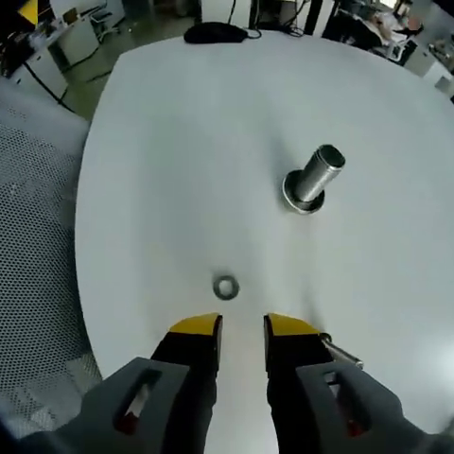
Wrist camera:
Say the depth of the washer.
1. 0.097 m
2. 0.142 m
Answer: 2
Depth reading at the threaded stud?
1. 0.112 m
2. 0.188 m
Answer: 1
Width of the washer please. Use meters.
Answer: 0.019 m.
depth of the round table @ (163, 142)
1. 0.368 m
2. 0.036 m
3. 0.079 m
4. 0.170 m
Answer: 4
